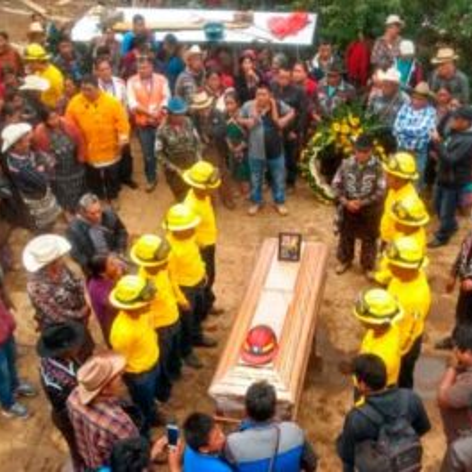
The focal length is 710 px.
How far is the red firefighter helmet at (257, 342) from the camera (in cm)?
519.5
